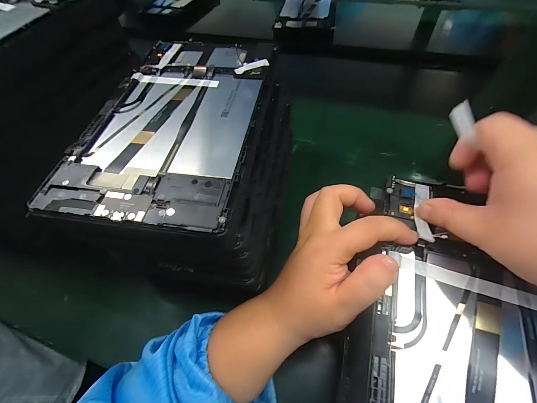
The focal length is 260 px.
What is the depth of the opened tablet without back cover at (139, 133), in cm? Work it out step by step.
Endpoints: (30, 212), (270, 56)
True size ≈ 26.3 cm
Size in the image = √((270 − 30)² + (212 − 56)²) = 286 px
Depth = focal length × true size / size in the image = 260 × 26.3 / 286 = 23.9 cm
